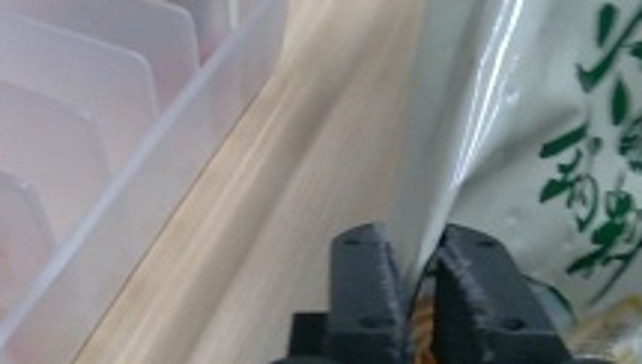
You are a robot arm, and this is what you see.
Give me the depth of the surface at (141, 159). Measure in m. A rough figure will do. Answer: around 0.17 metres
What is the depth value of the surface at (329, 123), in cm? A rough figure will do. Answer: around 26 centimetres
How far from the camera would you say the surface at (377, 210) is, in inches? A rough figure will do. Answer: around 9 inches
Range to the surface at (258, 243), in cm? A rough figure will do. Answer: around 22 centimetres
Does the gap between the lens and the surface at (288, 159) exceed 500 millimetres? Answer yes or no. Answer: no
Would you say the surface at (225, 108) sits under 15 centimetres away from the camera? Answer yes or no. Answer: no
